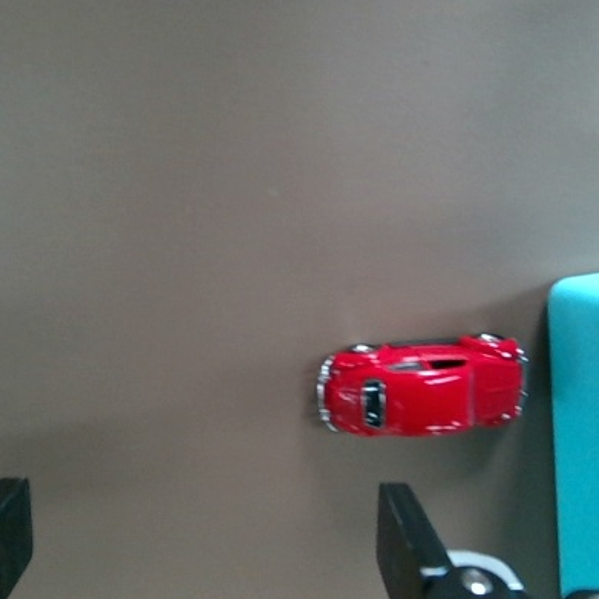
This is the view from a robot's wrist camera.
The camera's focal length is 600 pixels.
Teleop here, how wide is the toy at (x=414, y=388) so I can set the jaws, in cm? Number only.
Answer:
3.7
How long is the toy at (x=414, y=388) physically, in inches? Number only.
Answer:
3.2
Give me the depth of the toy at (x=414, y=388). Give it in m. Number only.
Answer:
0.222
